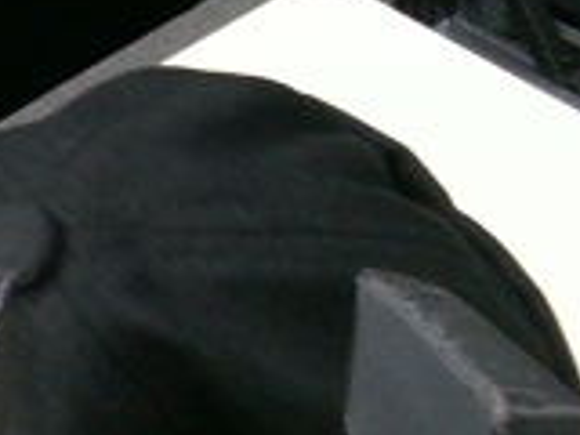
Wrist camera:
<question>i need the depth for the point at (125, 146)</question>
<answer>About 14.5 cm</answer>
<question>checking depth order, the point at (523, 204) or the cap at pixel (190, 215) nearer the camera?</question>
<answer>The cap at pixel (190, 215)</answer>
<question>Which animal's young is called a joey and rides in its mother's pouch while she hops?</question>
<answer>A kangaroo</answer>
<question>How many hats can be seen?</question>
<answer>Just one</answer>
<question>In the actual world, the point at (523, 204) is how far from the point at (520, 241)?</question>
<answer>About 2.5 cm</answer>
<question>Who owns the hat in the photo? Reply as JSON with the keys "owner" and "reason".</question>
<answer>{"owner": null, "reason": "The photo can't show who owns the hat."}</answer>
<question>What is the true 3D distance from the cap at pixel (190, 215) to the point at (309, 367)?</question>
<answer>About 3.3 cm</answer>
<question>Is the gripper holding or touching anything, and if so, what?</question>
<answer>It seems to be touching or right over the dark cap, but I can't tell if it's gripping it.</answer>
